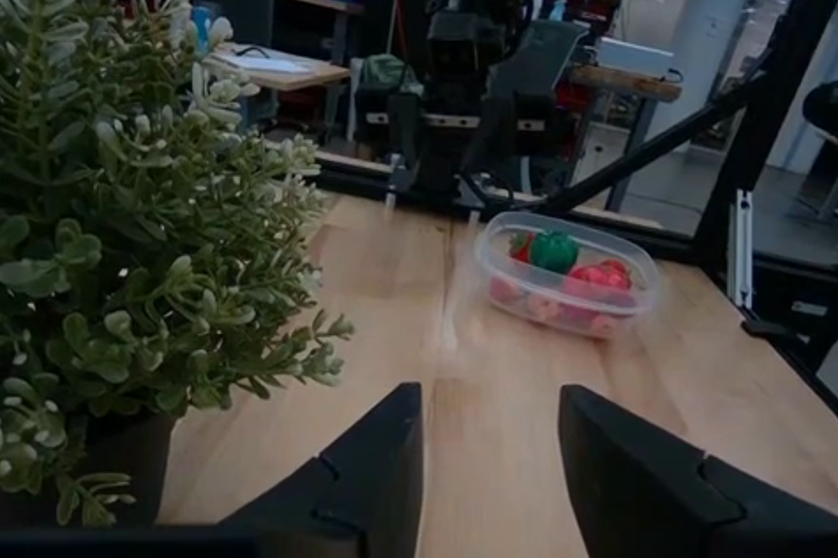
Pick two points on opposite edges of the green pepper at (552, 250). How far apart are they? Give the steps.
Actual span ≈ 4.6 cm
Opposite edges: (531, 243), (576, 259)
Apparent span = √((576 − 531)² + (259 − 243)²) = 48 px
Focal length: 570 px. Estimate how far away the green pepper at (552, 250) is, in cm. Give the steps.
Depth = focal length × actual span ÷ apparent span = 570 × 4.6 ÷ 48 = 54.6 cm
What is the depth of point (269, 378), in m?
0.19
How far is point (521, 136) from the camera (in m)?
0.54
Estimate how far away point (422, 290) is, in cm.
51.5
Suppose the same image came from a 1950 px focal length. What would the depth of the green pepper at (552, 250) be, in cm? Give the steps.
Depth = focal length × actual span ÷ apparent span = 1950 × 4.6 ÷ 48 = 186.9 cm
